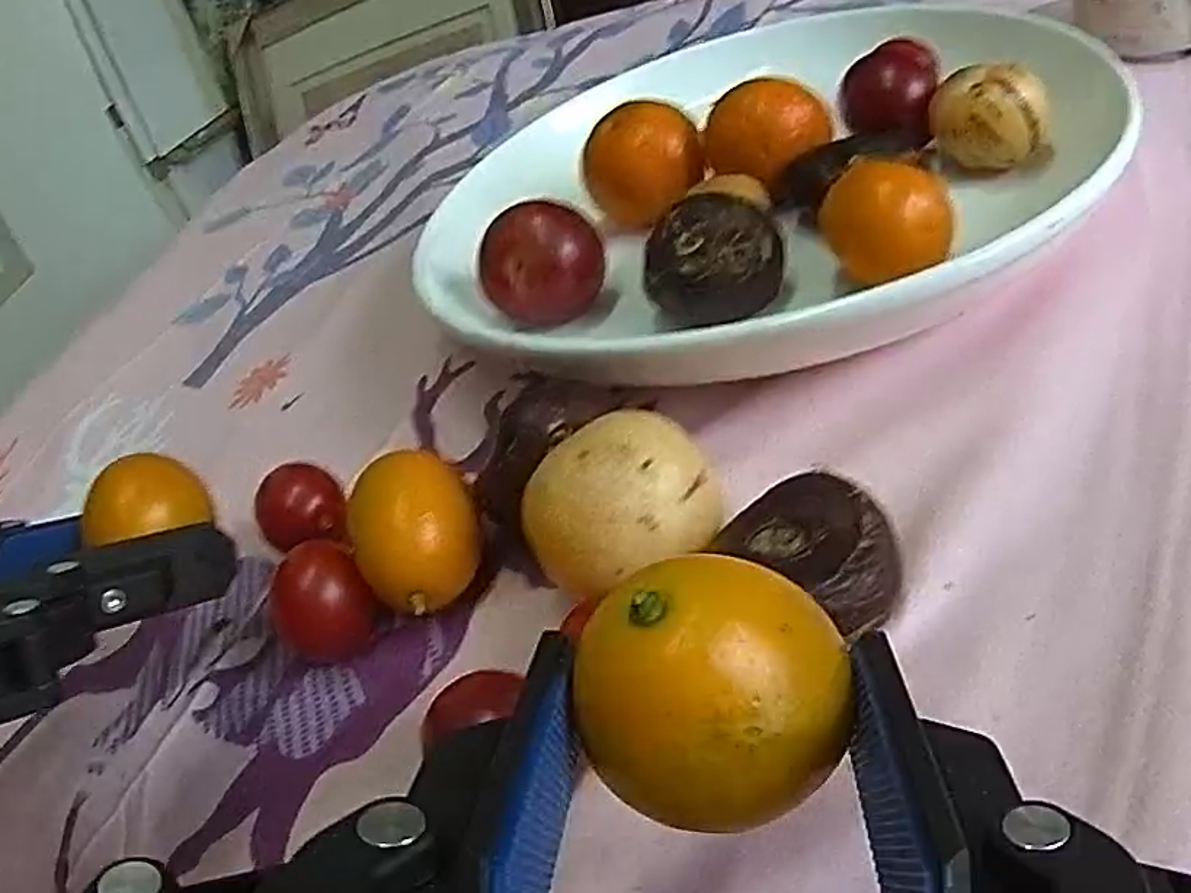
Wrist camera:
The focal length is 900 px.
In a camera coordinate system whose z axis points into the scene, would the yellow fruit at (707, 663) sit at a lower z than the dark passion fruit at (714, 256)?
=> Yes
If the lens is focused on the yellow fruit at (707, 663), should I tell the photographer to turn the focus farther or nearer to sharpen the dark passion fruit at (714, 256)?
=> Farther
